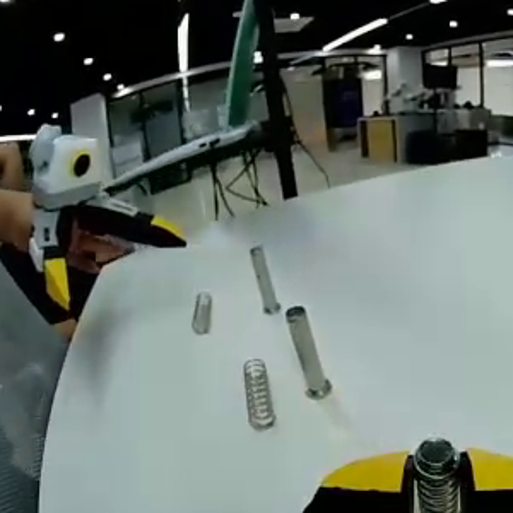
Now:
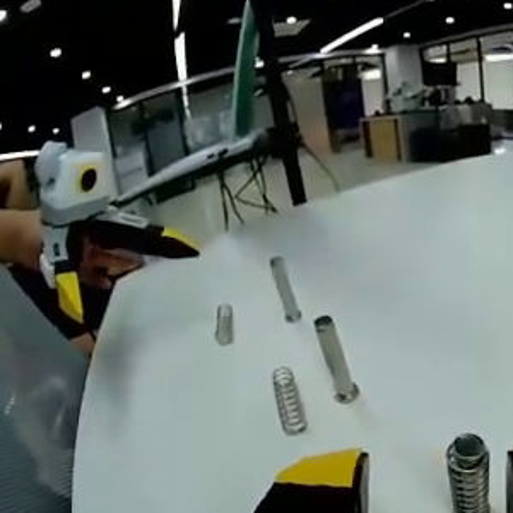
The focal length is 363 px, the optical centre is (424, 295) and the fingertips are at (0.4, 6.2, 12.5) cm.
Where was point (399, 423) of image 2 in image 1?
[372, 420]
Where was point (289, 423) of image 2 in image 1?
[257, 417]
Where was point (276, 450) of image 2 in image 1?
[244, 445]
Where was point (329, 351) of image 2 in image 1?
[301, 344]
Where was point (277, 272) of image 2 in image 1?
[257, 263]
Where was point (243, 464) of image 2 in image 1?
[209, 456]
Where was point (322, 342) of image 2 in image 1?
[293, 334]
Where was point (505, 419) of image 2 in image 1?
[482, 423]
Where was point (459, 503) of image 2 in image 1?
[426, 512]
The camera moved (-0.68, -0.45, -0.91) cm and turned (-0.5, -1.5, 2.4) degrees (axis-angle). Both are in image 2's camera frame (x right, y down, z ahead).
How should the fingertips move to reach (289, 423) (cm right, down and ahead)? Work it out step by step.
In image 1: (257, 417)
Lens distortion: too large to triangulate
Estimated depth ~ 20.5 cm
Right of the camera ~ -8.5 cm
Down from the camera ~ 8.0 cm
From the fingertips = (right, down, depth) - fingertips = (-8.5, 8.0, 20.5) - (0.4, 6.2, 12.5) = (-8.9, 1.8, 8.0) cm
Is that point where the fingertips would close? no
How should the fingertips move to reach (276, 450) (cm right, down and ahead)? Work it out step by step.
In image 1: (244, 445)
Lens distortion: too large to triangulate
Estimated depth ~ 18.9 cm
Right of the camera ~ -8.9 cm
Down from the camera ~ 9.3 cm
From the fingertips = (right, down, depth) - fingertips = (-8.9, 9.3, 18.9) - (0.4, 6.2, 12.5) = (-9.3, 3.1, 6.4) cm
Is that point where the fingertips would close? no
